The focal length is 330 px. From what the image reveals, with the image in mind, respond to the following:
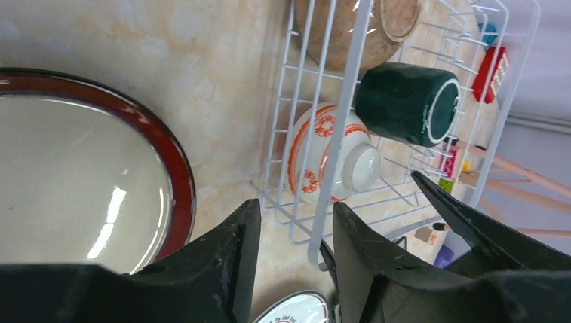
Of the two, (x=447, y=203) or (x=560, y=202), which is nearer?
(x=447, y=203)

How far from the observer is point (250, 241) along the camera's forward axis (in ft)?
0.38

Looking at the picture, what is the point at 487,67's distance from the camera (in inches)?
25.86

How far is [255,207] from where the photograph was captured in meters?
0.13

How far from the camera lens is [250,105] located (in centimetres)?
31.3

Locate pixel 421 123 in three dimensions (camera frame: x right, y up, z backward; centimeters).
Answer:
(13.7, 3.8, -32.4)

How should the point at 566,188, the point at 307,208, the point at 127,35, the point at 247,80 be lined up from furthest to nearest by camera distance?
the point at 566,188 > the point at 307,208 > the point at 247,80 > the point at 127,35

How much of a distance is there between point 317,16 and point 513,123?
2.905ft

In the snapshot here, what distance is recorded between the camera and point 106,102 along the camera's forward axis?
0.21m

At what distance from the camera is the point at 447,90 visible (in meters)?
0.33

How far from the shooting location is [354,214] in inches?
4.70

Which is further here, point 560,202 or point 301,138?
point 560,202

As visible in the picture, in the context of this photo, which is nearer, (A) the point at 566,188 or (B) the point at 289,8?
(B) the point at 289,8

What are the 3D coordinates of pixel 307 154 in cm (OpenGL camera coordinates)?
(1.9, 0.6, -28.5)

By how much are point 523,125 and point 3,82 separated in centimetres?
107.9

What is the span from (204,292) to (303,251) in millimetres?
391

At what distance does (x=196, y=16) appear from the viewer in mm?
256

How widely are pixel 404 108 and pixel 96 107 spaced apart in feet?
0.90

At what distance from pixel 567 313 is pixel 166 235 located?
0.28 metres

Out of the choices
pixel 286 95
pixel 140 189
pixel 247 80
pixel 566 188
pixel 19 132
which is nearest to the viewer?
pixel 19 132

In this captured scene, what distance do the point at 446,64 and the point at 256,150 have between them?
0.42m

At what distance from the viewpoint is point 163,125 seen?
9.39 inches

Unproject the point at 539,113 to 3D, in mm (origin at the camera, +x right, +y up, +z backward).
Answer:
(673, 128, -838)
